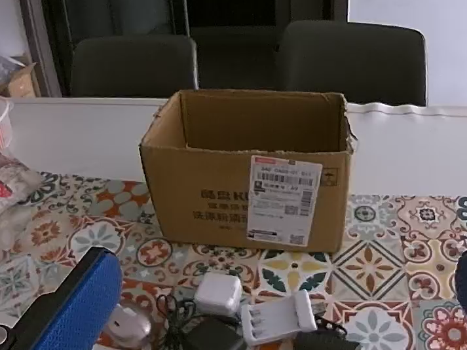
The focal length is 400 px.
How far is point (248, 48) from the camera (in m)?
3.322
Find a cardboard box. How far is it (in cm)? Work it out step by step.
Pixel: (243, 169)
Endpoints: (143, 165), (348, 173)
Span in the image = √((348 − 143)² + (173 − 165)²) = 205 px
Physical span ≈ 23.2 cm
Depth = focal length × physical span / span in the image = 400 × 23.2 / 205 = 45.3 cm
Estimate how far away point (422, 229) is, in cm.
52.5
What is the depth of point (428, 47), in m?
1.617
